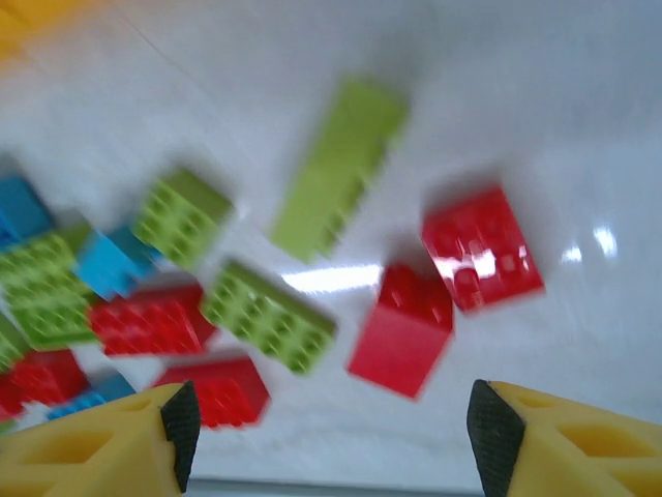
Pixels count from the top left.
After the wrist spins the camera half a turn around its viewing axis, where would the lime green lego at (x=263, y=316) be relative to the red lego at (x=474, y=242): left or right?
right

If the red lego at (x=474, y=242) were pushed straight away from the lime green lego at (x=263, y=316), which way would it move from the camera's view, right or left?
right

